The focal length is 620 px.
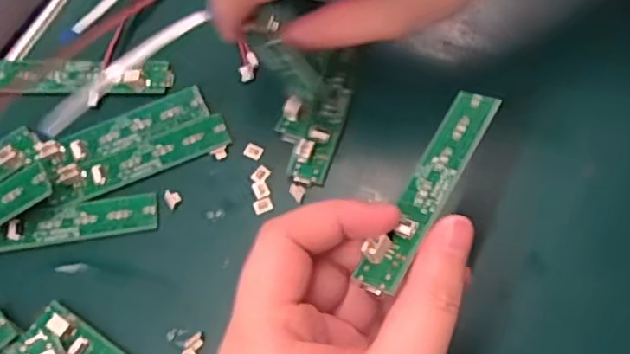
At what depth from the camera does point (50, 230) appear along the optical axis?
0.991 feet

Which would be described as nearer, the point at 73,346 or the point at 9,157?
the point at 73,346

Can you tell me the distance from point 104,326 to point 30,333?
2.8 centimetres

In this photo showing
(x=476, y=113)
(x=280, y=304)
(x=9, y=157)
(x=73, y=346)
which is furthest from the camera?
(x=9, y=157)

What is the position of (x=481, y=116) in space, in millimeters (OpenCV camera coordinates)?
(62, -22, 221)

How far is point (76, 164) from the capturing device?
0.311 m

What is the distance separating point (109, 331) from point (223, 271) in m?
0.052

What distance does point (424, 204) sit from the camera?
0.210m

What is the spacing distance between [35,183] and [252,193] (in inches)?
3.55

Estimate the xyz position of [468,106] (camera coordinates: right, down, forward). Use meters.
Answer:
(0.059, -0.027, 0.227)

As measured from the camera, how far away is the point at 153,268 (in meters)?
0.293

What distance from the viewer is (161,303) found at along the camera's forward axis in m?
0.287

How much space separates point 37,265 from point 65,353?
0.044 meters

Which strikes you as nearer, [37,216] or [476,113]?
[476,113]

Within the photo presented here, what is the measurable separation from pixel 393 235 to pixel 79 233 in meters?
0.160

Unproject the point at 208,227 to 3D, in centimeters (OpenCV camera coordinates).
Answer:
(-4.7, 2.4, 29.7)

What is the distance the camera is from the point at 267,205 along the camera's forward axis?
0.297 meters

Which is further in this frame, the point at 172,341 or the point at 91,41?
the point at 91,41

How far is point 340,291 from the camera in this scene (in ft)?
0.689

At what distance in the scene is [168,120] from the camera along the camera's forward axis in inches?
12.43

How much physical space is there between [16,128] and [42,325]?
9.9cm

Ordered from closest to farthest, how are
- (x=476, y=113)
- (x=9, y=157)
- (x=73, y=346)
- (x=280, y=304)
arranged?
(x=280, y=304)
(x=476, y=113)
(x=73, y=346)
(x=9, y=157)

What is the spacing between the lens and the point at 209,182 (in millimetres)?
304
